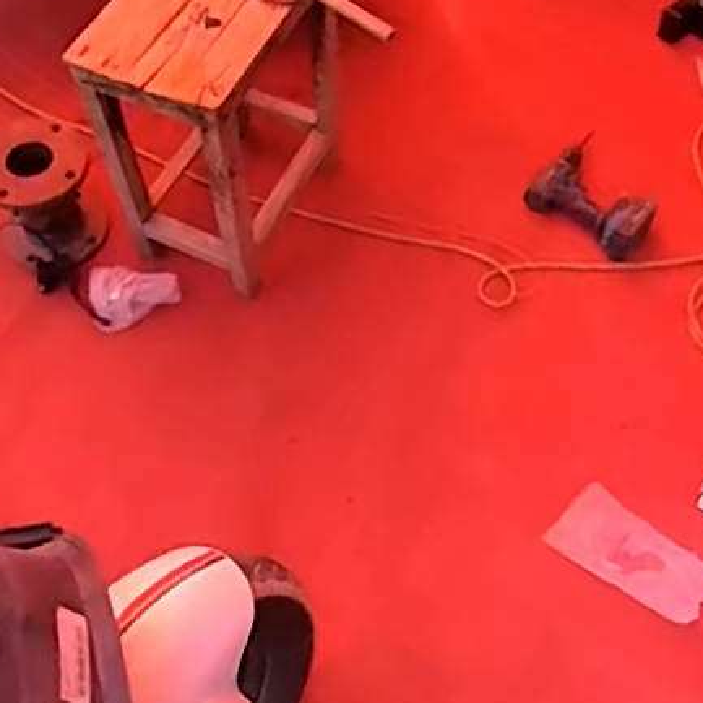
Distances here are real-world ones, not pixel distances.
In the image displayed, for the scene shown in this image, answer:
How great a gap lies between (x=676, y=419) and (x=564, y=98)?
73.3cm

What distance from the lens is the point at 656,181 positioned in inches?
71.24

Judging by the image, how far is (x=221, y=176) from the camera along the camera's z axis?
1355 millimetres

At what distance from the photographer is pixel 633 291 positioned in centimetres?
168.7

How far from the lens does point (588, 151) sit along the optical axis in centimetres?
183.6

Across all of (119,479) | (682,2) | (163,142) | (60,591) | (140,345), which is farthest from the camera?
(682,2)

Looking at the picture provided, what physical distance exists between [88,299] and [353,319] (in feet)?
1.539

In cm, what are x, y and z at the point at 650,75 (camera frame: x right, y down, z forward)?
(63.0, -58.3, 196.1)

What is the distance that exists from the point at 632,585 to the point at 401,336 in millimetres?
575

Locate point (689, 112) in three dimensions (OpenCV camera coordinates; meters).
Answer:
(0.690, -0.488, 1.903)

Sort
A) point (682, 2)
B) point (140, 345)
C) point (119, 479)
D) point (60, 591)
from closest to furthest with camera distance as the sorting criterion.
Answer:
point (60, 591) → point (119, 479) → point (140, 345) → point (682, 2)

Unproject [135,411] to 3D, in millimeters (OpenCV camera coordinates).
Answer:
(-356, 99, 1518)

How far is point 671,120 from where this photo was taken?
1.895 metres

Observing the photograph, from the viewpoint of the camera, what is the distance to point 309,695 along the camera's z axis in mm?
1346

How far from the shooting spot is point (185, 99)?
4.056 ft

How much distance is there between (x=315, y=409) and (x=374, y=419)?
0.100m

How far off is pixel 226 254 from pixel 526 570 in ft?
2.270

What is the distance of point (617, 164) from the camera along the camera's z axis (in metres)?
1.822

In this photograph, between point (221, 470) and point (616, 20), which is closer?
point (221, 470)

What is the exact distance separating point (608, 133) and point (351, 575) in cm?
103.4

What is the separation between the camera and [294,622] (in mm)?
1155

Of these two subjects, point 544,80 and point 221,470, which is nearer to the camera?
point 221,470
